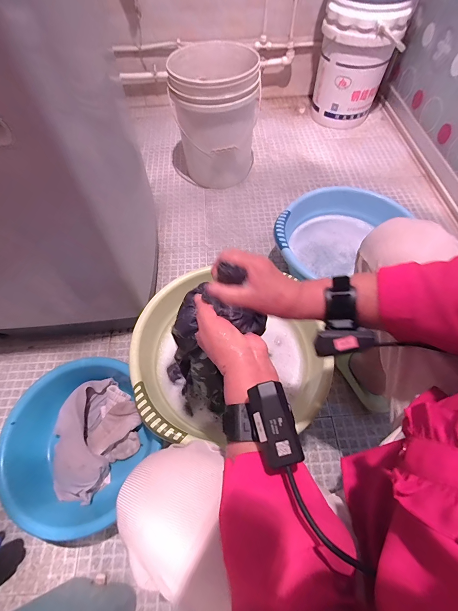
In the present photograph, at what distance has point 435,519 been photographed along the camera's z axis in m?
0.189

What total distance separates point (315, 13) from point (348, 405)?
1521 millimetres

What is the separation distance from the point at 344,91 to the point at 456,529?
1.489m

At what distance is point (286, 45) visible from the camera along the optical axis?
1.293 m

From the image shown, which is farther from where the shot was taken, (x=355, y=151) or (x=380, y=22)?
(x=355, y=151)

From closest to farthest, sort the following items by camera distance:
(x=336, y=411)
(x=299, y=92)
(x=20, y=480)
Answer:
(x=20, y=480), (x=336, y=411), (x=299, y=92)

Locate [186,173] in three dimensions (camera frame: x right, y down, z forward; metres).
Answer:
(-0.176, -0.542, 1.207)

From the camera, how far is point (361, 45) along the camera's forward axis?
106.7 centimetres

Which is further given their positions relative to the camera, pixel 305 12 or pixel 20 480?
pixel 305 12

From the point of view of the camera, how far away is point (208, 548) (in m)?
0.265

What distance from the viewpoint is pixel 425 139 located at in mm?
1166

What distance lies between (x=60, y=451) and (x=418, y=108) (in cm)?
168.5

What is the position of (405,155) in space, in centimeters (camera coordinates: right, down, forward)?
(73.6, -62.4, 123.6)

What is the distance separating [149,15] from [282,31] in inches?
21.95

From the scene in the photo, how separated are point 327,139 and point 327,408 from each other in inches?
45.81

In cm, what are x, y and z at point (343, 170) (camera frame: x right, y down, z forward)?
(46.6, -55.0, 120.4)

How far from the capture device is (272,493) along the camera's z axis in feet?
0.802

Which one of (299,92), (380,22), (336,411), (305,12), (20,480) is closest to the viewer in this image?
(20,480)

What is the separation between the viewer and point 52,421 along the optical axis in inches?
26.22

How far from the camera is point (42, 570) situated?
0.575 meters

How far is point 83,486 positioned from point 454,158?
4.844 feet

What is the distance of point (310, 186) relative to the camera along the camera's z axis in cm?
116.4

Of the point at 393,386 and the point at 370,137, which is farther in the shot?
the point at 370,137
